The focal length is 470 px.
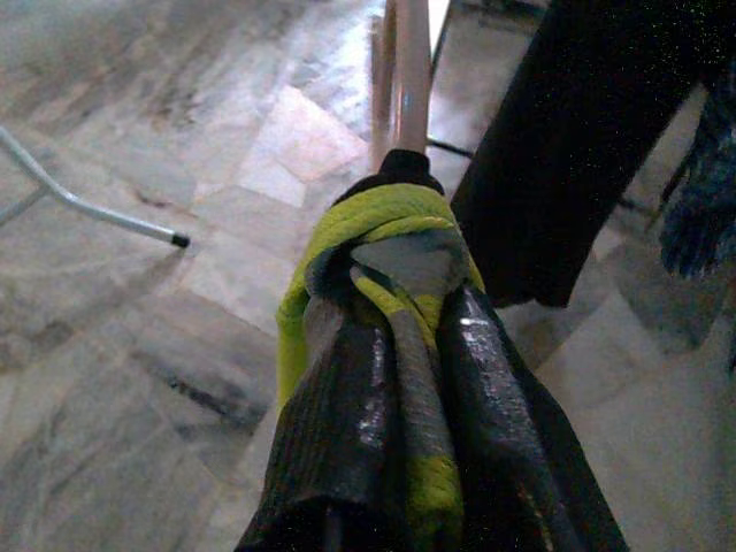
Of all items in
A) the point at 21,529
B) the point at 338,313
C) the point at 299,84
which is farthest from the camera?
the point at 299,84

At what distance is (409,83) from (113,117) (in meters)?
1.27

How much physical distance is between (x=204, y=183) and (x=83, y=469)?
0.62 m

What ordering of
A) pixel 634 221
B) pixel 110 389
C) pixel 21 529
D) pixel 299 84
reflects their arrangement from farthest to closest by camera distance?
pixel 299 84 → pixel 634 221 → pixel 110 389 → pixel 21 529

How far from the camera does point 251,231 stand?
990mm

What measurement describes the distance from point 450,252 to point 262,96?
1316 mm

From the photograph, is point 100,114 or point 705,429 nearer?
point 705,429

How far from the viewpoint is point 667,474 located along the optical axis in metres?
0.78

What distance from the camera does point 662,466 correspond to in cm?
78.3

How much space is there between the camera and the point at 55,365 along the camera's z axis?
799mm

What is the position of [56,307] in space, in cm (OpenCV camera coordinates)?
(-57.6, 6.6, 85.8)

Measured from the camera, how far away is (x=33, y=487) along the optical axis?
690 mm

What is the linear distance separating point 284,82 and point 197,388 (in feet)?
2.96

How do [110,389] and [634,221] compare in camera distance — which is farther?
[634,221]

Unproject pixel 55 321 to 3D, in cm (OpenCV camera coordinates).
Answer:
(-56.9, 9.0, 84.3)

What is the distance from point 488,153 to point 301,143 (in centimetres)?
77.3

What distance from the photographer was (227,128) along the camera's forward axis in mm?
1179

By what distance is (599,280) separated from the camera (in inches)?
38.63

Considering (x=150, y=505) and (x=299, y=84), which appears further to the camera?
(x=299, y=84)

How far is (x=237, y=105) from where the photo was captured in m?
1.24

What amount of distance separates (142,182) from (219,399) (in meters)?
0.56

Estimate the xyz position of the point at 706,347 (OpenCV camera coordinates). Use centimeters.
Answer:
(65.8, 14.7, 90.1)

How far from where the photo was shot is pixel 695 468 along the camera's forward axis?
78.6cm
